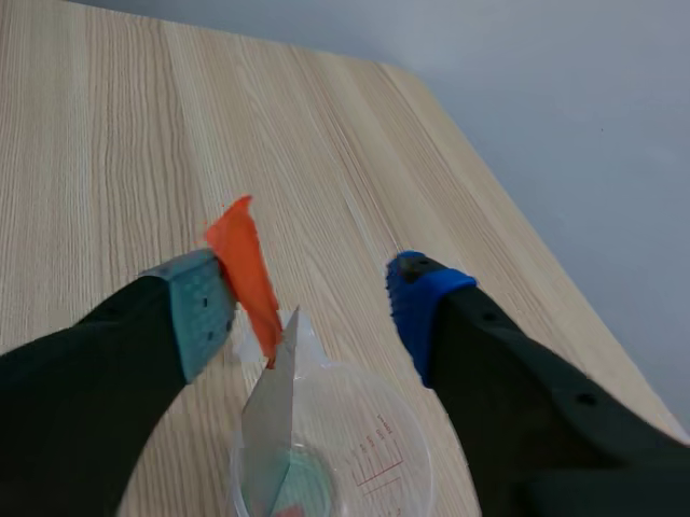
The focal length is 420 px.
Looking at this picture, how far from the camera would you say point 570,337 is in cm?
42.4

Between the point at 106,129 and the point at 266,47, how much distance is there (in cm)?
27.9

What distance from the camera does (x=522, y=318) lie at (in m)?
0.415

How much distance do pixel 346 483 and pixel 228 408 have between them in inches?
3.33

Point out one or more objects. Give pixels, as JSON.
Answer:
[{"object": "clear cup", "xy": [404, 458]}, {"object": "grey strip", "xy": [271, 414]}]

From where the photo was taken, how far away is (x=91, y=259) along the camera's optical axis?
0.288 m

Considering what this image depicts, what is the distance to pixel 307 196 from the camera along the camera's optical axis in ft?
1.345

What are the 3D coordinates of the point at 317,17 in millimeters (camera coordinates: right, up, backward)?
(-52, 367, -645)

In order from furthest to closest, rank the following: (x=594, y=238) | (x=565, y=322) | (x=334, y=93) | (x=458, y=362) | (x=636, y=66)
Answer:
1. (x=594, y=238)
2. (x=636, y=66)
3. (x=334, y=93)
4. (x=565, y=322)
5. (x=458, y=362)

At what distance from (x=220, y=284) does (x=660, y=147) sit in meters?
0.816

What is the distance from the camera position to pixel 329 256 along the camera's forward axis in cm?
37.1

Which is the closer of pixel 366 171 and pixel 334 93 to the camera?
pixel 366 171

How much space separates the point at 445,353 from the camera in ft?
0.359

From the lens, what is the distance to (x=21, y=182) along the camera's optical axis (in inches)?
12.02

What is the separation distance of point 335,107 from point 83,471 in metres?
0.508

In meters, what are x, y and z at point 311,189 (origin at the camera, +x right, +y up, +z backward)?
(-0.040, 0.066, -0.419)

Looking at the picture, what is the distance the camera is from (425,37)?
2.135ft

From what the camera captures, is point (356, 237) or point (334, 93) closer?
point (356, 237)
